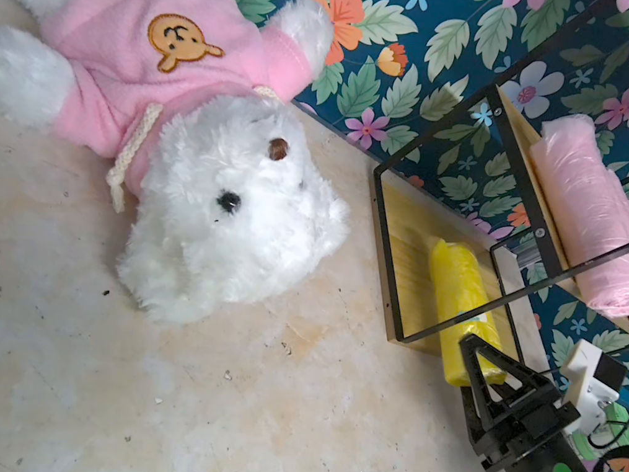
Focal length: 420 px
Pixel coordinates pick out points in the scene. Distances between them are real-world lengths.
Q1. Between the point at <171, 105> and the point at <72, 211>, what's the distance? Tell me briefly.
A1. I get 8.4 cm.

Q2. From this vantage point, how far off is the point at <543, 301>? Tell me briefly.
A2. About 77.6 cm from the camera.

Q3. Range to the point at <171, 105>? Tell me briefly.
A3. About 25.5 cm.

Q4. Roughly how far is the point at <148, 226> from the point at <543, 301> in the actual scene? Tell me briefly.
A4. Close to 77.3 cm.

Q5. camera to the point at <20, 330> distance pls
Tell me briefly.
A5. Somewhere near 22.6 cm.

